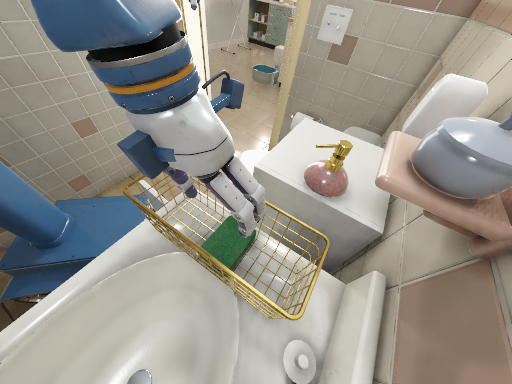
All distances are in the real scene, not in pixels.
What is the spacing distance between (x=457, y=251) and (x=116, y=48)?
0.314 metres

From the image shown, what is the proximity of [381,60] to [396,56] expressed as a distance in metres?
0.052

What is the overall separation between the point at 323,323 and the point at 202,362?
0.710ft

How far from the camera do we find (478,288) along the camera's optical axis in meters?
0.147

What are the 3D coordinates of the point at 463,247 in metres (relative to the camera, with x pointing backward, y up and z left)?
(-0.178, -0.054, -0.202)

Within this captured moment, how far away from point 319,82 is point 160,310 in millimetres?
1145

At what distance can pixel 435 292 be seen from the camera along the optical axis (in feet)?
0.593

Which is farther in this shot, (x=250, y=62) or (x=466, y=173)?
(x=250, y=62)

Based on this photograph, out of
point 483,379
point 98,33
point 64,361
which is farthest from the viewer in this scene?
point 64,361

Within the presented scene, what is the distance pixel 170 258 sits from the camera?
334 millimetres

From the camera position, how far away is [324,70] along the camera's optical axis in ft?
3.037

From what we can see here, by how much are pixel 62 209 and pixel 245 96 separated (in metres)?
2.468

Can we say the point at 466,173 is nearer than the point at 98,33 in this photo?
No

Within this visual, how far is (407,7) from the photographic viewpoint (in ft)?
2.199

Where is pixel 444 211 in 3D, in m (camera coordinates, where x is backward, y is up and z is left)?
(-0.150, -0.016, -0.155)

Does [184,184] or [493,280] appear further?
[184,184]

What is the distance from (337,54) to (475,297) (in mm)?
1042

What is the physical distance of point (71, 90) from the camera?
0.985m

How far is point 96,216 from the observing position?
0.976m

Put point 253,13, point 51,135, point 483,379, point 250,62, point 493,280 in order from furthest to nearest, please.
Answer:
point 253,13, point 250,62, point 51,135, point 493,280, point 483,379

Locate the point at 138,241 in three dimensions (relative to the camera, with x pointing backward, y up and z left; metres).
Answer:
(-0.342, -0.093, 0.220)

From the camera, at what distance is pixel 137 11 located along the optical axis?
0.275 ft

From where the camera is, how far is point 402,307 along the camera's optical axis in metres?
0.210
